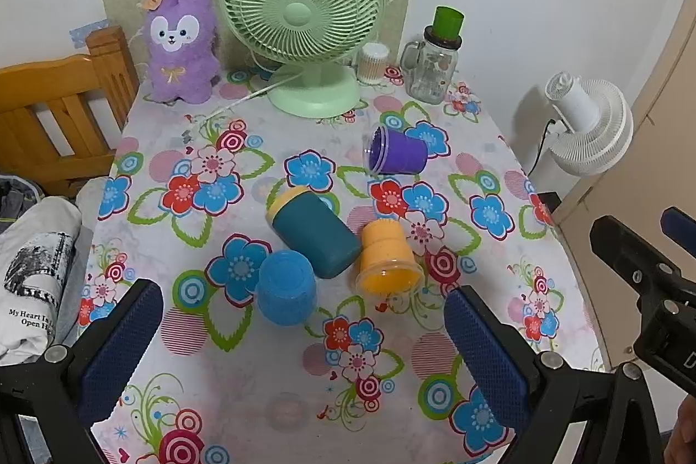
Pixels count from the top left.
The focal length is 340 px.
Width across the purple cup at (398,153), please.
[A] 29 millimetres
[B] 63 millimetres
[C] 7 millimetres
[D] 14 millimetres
[B] 63 millimetres
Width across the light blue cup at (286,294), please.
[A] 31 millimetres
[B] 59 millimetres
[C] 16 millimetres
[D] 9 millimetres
[B] 59 millimetres
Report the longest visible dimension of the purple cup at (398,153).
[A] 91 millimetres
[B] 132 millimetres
[A] 91 millimetres
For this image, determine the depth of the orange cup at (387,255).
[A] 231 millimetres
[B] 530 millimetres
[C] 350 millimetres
[C] 350 millimetres
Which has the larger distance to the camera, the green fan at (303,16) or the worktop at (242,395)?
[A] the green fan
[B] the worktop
[A] the green fan
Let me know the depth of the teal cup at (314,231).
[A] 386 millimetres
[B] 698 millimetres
[A] 386 millimetres
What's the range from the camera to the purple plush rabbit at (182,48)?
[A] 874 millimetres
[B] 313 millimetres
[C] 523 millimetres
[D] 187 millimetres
[C] 523 millimetres
